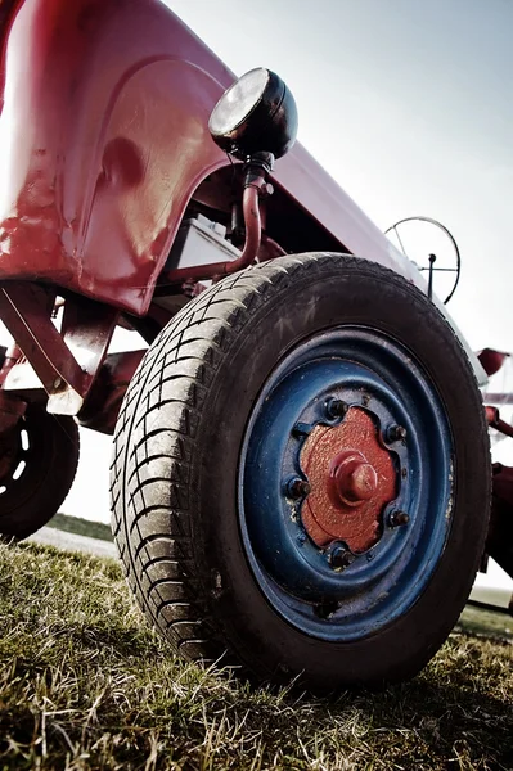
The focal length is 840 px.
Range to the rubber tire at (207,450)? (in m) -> about 1.09 m
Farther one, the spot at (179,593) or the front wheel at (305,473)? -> the front wheel at (305,473)
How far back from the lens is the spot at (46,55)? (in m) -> about 1.35 m
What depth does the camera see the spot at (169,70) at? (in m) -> about 1.45 m
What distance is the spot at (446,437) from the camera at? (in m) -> about 1.43 m
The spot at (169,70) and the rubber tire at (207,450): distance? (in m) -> about 0.73 m
